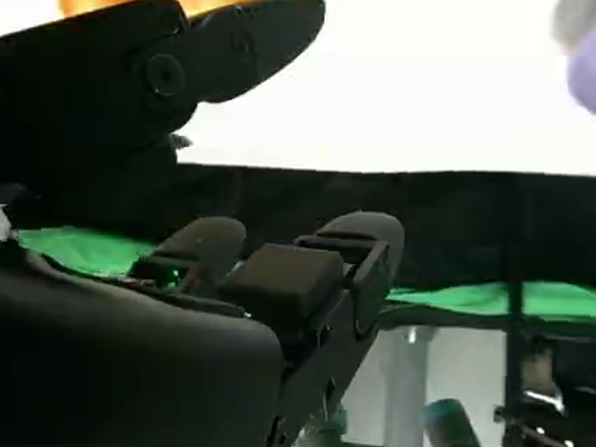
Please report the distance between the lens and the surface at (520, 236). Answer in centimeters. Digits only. 83
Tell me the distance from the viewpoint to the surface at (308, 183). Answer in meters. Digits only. 0.88
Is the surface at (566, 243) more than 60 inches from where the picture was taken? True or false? false
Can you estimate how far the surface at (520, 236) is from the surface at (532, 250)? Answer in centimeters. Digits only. 3
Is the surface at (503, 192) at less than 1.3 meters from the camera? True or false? true
